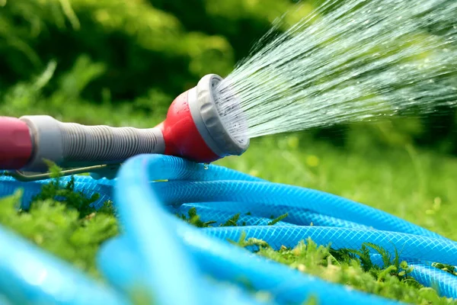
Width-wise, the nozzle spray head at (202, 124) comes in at 6 centimeters.
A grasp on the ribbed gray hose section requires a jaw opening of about 3 centimeters.
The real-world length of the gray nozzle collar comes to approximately 7 centimeters.
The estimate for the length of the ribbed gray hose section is 8 centimeters.
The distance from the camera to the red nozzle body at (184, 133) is 70 centimeters.
